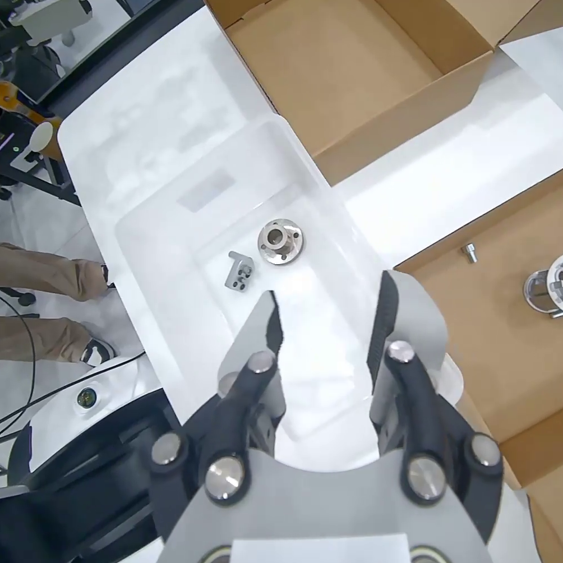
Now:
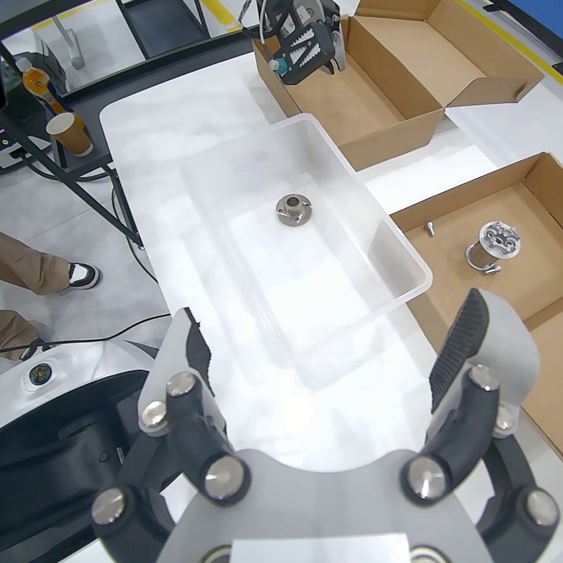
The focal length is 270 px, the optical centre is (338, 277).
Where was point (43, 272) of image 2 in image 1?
[80, 281]
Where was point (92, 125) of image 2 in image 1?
hidden
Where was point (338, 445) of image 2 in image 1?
hidden
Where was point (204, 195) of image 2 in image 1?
[171, 236]
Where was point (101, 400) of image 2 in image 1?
[150, 406]
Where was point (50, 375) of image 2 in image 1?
[96, 398]
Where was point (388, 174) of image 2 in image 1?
[407, 167]
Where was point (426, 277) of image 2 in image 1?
[456, 374]
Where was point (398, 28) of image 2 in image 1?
out of view
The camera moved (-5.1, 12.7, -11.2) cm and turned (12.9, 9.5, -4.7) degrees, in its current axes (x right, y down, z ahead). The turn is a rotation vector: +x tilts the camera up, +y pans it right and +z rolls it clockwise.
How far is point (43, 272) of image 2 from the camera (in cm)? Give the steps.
In image 1: (80, 281)
Lens distortion: too large to triangulate
Estimated depth ≈ 78.9 cm
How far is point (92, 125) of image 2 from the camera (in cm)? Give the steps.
In image 1: hidden, so can't triangulate
Estimated depth ≈ 69.3 cm
